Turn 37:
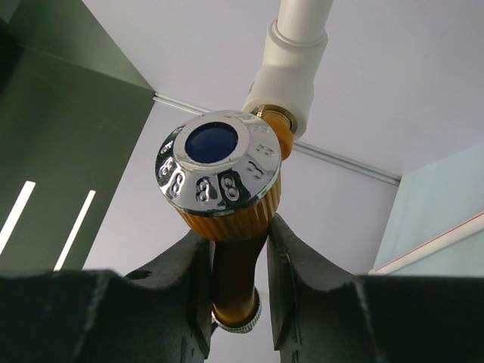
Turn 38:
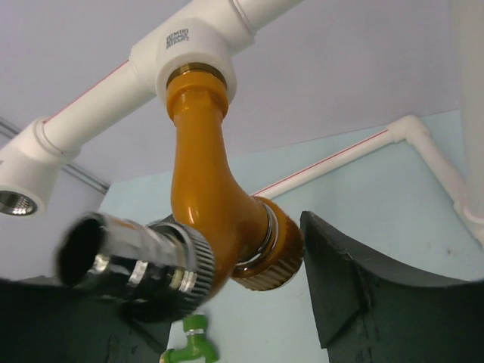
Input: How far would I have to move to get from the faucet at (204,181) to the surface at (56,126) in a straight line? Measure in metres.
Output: I get 0.144 m.
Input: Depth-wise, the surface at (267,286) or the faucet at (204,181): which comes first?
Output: The faucet at (204,181) is nearer.
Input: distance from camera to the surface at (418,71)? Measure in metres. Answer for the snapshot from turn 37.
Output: It's about 0.498 m away.
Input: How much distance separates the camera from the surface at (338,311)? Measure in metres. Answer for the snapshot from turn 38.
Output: Roughly 0.093 m from the viewpoint.
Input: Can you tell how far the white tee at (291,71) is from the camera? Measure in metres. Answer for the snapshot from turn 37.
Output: Somewhere near 0.157 m.
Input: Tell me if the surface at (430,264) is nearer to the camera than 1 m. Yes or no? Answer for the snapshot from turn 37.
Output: Yes.
